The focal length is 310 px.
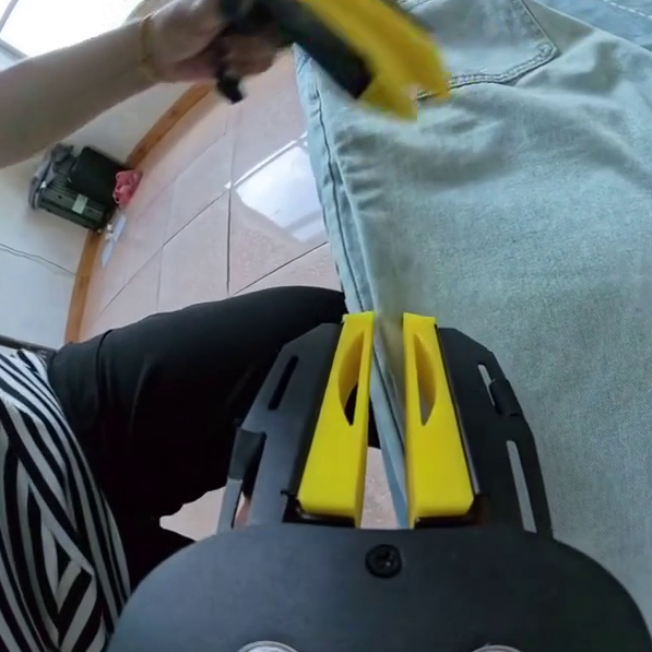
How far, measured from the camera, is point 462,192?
18.2cm

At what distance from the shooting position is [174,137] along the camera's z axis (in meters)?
2.250

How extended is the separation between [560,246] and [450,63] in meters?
0.206

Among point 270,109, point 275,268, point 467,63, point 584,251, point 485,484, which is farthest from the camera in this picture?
point 270,109

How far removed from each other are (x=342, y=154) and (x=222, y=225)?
123.6 centimetres

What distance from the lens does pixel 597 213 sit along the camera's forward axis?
4.97 inches

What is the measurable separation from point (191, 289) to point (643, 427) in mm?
1492

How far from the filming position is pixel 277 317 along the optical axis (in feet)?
0.784

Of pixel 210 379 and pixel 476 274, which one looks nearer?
pixel 476 274

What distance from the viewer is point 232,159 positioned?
1.477m

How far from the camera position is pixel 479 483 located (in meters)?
0.058

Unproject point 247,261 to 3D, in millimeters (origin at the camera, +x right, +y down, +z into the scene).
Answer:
(-304, -242, 1153)

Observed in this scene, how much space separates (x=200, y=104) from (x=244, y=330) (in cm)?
291.0

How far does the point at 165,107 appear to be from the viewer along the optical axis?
2.249 metres

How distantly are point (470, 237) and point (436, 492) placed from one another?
0.529ft

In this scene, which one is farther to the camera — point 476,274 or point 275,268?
point 275,268

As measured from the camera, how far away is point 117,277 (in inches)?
82.17

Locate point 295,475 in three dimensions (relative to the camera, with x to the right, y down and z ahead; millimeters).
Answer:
(-8, 34, 66)

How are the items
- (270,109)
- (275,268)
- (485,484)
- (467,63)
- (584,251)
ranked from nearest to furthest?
(485,484), (584,251), (467,63), (275,268), (270,109)

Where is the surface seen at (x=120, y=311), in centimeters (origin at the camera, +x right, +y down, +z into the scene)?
(-142.1, -9.6, 189.8)

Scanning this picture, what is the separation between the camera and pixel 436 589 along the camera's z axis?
0.037m

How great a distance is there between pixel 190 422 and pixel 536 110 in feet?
1.170

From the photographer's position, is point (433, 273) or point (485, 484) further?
point (433, 273)
